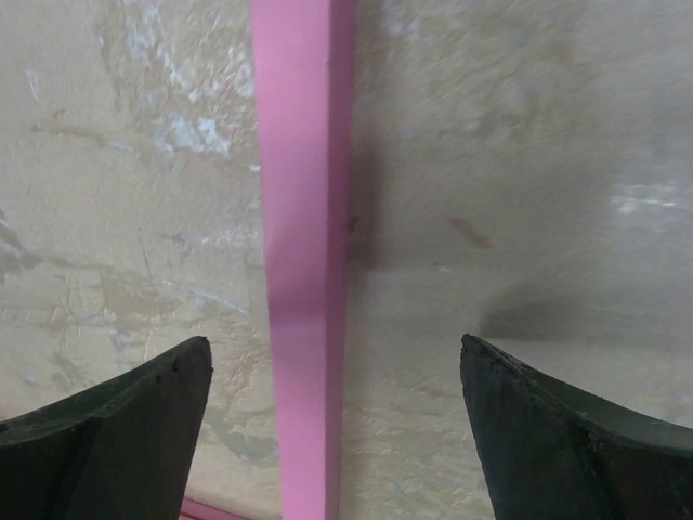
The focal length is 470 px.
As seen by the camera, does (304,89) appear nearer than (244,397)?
Yes

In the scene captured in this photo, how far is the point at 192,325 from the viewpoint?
0.643ft

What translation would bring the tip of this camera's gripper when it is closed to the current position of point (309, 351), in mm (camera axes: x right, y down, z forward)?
(-9, 3, 10)

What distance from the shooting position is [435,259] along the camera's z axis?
0.491ft

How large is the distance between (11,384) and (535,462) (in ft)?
0.945

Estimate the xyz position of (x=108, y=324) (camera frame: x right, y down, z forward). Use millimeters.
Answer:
(-109, 29, 212)

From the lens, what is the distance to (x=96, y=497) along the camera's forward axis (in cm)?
7.6

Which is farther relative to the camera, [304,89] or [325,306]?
[325,306]

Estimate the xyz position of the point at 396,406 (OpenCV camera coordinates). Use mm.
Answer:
(20, 58, 184)

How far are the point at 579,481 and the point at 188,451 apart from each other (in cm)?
9.4

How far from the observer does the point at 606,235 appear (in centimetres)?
13.1

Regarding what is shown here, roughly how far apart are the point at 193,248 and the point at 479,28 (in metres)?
0.121

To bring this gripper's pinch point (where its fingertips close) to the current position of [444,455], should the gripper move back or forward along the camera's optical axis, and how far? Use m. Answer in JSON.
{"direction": "forward", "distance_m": 0.041}

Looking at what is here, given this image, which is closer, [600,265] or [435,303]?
[600,265]

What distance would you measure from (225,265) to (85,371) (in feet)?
0.391

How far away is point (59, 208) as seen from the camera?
188 mm

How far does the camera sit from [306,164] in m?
0.127

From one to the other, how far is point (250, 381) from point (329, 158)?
4.56 inches

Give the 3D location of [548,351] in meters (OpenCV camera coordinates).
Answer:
(0.066, 0.030, 0.153)

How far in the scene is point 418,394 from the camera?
0.582ft

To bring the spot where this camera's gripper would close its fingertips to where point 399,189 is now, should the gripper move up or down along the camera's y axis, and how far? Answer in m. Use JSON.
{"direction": "up", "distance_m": 0.050}

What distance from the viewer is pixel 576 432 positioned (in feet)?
0.249

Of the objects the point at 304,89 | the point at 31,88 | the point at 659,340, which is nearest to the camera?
the point at 304,89

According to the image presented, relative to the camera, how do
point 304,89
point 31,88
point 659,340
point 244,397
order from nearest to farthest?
point 304,89 → point 659,340 → point 31,88 → point 244,397

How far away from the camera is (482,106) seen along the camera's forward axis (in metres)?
0.125

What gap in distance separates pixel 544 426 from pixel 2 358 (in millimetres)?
281

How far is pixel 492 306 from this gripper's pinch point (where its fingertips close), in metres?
0.053
